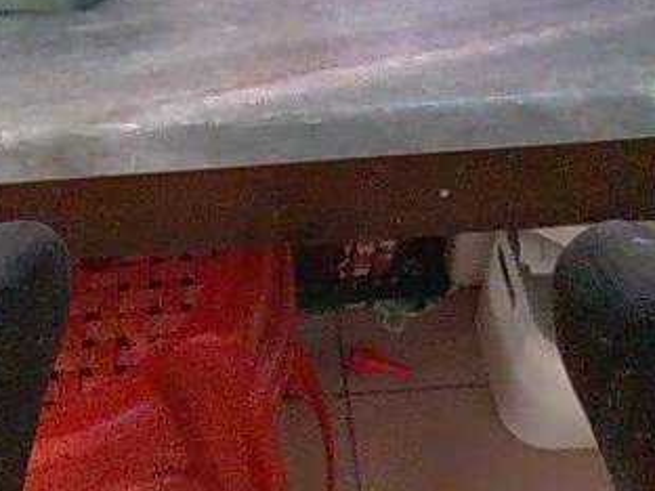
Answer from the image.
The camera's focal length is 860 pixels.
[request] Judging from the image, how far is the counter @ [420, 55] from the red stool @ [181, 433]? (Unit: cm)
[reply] about 32.6 centimeters
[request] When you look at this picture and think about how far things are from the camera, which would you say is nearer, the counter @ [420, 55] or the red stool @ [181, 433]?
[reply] the counter
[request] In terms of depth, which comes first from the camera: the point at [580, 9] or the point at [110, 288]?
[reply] the point at [580, 9]
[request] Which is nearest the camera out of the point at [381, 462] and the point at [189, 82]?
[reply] the point at [189, 82]
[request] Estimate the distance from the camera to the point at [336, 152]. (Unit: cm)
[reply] about 19.3 centimeters
